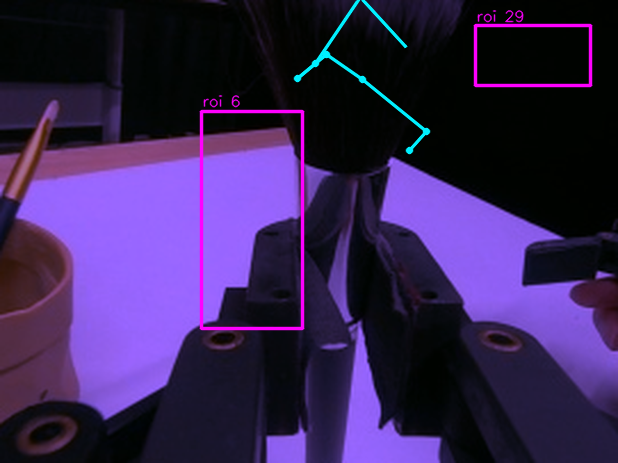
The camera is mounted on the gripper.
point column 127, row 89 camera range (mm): 2035
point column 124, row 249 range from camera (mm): 316
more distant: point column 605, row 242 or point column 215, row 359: point column 605, row 242
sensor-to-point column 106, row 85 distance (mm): 1648
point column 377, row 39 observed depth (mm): 75
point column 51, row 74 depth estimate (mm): 1544
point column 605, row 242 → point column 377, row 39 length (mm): 242
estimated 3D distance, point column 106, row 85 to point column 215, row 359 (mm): 1796
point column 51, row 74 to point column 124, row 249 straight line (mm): 1507
